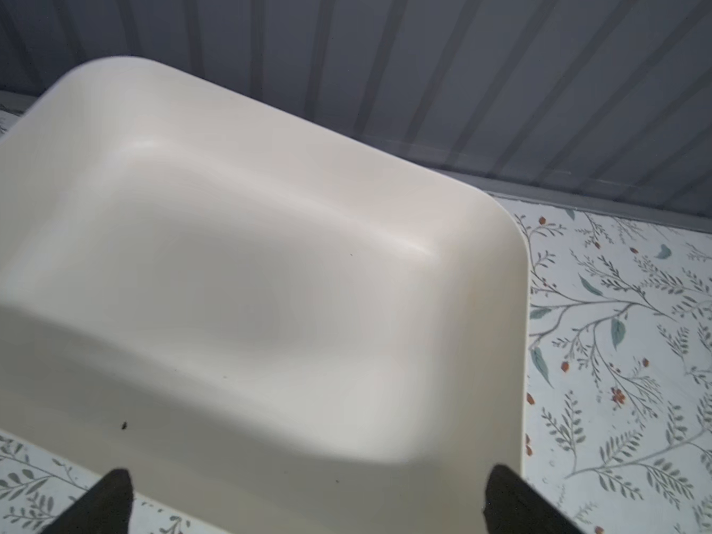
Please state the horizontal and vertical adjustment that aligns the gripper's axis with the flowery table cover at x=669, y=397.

Shift 313 mm right and 132 mm down.

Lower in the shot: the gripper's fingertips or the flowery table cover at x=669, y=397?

In the shot, the gripper's fingertips appear lower than the flowery table cover at x=669, y=397.

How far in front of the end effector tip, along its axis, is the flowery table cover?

Close to 169 mm.

